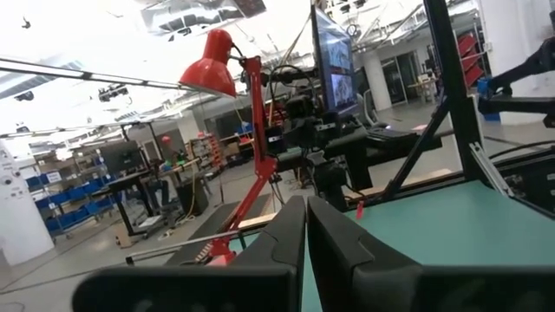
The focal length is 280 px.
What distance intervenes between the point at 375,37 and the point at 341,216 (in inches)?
192.54

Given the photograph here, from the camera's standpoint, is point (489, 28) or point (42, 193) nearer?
point (489, 28)

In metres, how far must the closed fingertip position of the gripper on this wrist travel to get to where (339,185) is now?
0.68

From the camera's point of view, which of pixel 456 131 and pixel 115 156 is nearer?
pixel 456 131

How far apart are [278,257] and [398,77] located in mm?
4862

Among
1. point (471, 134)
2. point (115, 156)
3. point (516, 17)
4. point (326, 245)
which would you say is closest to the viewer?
point (326, 245)

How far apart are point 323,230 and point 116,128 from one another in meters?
5.52

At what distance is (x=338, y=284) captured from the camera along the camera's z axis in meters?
0.07

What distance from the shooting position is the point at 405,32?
14.206ft

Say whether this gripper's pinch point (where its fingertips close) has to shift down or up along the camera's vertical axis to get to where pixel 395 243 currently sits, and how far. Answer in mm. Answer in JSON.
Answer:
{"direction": "down", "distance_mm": 130}

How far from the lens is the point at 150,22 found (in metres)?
3.40

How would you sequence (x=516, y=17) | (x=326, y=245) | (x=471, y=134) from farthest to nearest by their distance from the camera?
(x=516, y=17), (x=471, y=134), (x=326, y=245)

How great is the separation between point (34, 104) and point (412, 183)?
555.4 centimetres

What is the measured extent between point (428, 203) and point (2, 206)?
544.6cm

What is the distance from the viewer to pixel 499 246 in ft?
1.30

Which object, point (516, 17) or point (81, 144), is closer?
point (516, 17)

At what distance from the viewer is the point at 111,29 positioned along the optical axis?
11.014 feet

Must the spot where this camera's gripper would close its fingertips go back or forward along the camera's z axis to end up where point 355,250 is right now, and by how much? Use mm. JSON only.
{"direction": "back", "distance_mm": 46}

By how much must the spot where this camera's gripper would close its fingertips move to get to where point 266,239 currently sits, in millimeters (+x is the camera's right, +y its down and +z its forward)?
(-13, 1, -40)

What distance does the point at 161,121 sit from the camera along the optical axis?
15.904 feet

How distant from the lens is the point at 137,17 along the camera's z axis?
334.4 cm

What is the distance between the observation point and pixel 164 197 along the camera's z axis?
167.97 inches

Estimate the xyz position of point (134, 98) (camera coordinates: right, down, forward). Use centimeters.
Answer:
(-246.7, -102.6, 474.6)

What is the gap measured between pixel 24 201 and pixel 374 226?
17.504ft

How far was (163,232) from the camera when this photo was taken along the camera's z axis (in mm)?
3754

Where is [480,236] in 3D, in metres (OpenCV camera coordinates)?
(0.312, 0.120, 0.432)

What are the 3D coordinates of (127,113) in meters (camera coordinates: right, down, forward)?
(-2.614, -0.765, 4.772)
